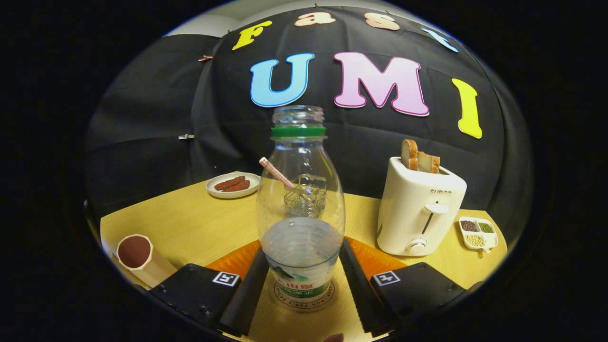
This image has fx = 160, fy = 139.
Input: Tell me the distance from the camera to the pale wooden table seen at (190,223). Report lengths in cm. Digits only.
Output: 28.0
Input: Between the spot at pixel (271,187) and the spot at pixel (349,84), what's closest to the camera?
Output: spot at pixel (271,187)
Input: In terms of distance from the camera, does the spot at pixel (381,124) exceed the spot at pixel (296,163)?
Output: yes
Input: How far from the camera would you say the spot at pixel (427,111) is? Report lengths in cm. Digits only.
Output: 35.4
